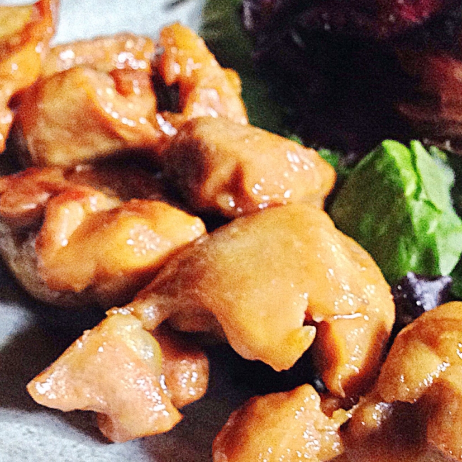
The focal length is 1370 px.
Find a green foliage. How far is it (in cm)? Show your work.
Pixel: (403, 210)
Opposite edges: (370, 152), (438, 275)
Span in pixels = √((438 − 370)² + (275 − 152)²) = 141 px
Actual span ≈ 3.3 cm
Distance = focal length × actual span / span in pixels = 1370 × 3.3 / 141 = 32.1 cm
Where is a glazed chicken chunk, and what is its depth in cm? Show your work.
Pixel: (260, 324)
Opposite edges: (32, 391), (387, 287)
Span in pixels = √((387 − 32)² + (391 − 287)²) = 370 px
Actual span ≈ 7.9 cm
Distance = focal length × actual span / span in pixels = 1370 × 7.9 / 370 = 29.3 cm
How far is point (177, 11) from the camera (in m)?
0.41
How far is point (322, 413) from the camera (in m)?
0.29
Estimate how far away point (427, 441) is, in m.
0.28
